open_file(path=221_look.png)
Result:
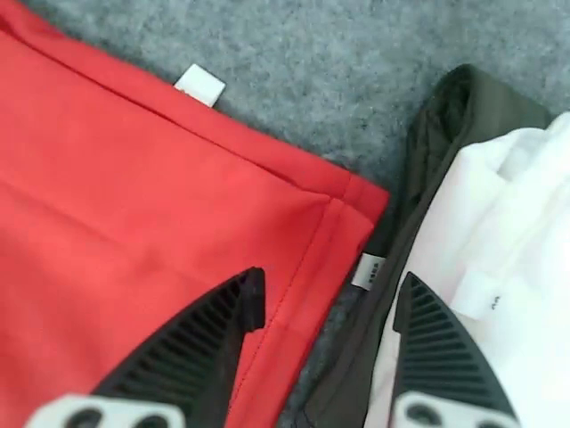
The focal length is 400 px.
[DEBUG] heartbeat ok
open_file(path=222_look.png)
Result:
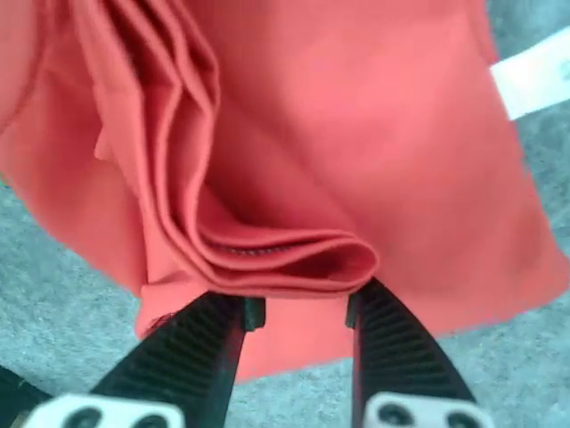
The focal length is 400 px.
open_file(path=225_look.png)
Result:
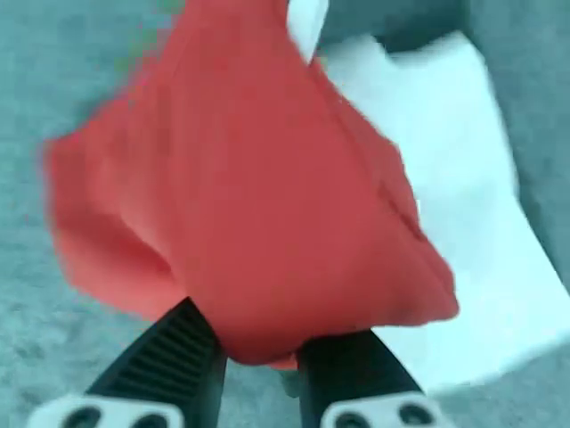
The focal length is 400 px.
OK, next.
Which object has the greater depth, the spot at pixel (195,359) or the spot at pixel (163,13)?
the spot at pixel (163,13)
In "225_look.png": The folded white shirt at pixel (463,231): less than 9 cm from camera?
no
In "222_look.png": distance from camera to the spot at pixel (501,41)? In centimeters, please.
roughly 10.8 cm
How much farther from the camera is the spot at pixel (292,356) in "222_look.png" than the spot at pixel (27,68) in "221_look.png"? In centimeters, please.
4.5 cm
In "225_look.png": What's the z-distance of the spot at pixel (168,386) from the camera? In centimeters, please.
roughly 8.3 cm
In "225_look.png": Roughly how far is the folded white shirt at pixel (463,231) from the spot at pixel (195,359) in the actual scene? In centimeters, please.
roughly 15.9 cm
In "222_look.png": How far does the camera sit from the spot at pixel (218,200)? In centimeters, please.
roughly 12.0 cm
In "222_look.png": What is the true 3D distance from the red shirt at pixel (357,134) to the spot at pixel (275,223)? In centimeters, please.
roughly 3.6 cm
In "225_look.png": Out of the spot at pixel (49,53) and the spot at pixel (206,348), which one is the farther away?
the spot at pixel (49,53)
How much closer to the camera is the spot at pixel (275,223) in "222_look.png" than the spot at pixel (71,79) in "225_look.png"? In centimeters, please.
9.8 cm
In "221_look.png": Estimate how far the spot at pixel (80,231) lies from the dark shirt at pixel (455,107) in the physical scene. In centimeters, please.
roughly 14.8 cm
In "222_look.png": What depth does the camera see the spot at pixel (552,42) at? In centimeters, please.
roughly 10.4 cm
